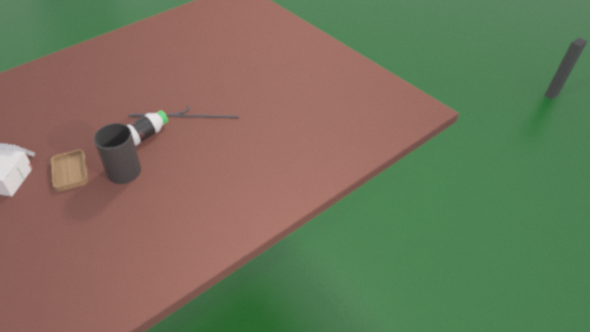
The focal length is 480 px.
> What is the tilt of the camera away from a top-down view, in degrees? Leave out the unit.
43
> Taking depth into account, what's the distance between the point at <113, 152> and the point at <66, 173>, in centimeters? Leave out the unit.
16.0
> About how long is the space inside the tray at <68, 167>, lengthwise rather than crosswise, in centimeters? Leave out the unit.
9.0
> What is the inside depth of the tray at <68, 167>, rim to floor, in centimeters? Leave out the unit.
1.0
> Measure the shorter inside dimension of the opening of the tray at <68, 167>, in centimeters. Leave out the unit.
6.1
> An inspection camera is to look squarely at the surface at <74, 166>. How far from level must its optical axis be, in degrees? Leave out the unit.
90
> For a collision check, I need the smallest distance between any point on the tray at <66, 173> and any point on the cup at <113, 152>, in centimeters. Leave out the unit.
3.8
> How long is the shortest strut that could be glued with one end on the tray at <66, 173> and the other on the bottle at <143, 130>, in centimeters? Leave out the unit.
9.3
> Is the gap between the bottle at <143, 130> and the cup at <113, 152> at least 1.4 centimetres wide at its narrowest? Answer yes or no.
Yes
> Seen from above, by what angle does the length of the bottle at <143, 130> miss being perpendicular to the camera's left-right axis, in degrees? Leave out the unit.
40
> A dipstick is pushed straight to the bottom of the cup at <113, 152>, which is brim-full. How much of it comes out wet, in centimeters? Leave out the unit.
10.3
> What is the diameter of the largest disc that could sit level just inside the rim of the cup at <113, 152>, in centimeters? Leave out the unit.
7.0
